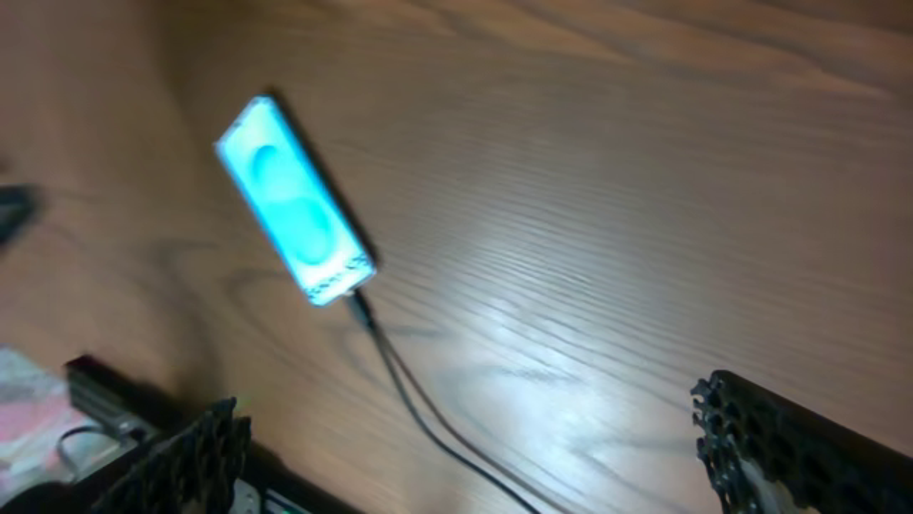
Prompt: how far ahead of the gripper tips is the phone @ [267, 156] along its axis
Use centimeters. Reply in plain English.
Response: The gripper's remaining advance to be level with the phone @ [267, 156] is 25.0 centimeters.

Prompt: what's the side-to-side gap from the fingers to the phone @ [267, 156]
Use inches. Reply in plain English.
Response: The lateral move that lines the hand up with the phone @ [267, 156] is 5.2 inches left.

